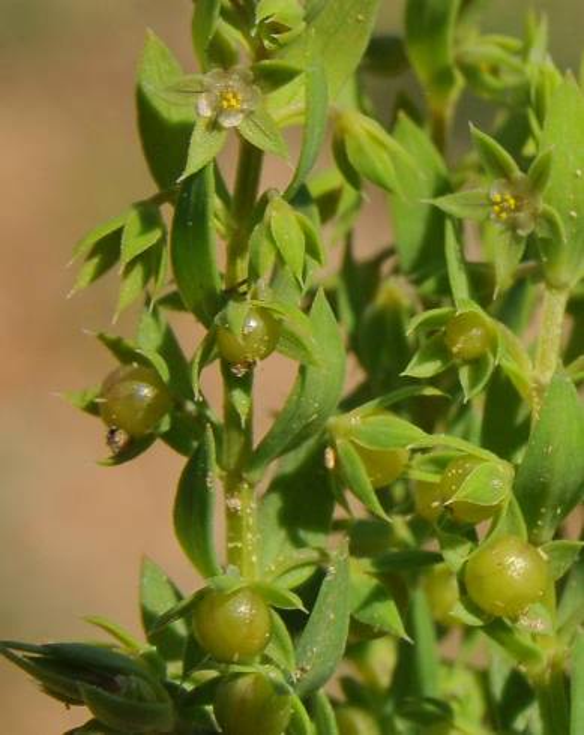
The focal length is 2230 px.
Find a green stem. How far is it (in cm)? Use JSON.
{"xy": [240, 383], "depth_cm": 10.2}
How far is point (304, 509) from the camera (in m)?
0.11
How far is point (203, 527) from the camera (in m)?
0.11
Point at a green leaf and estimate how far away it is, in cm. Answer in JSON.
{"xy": [307, 393], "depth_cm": 10.4}
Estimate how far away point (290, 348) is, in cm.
10.2
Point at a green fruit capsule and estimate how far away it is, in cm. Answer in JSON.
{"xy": [506, 576], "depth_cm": 10.1}
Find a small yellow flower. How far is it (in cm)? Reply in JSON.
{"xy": [228, 96], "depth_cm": 10.0}
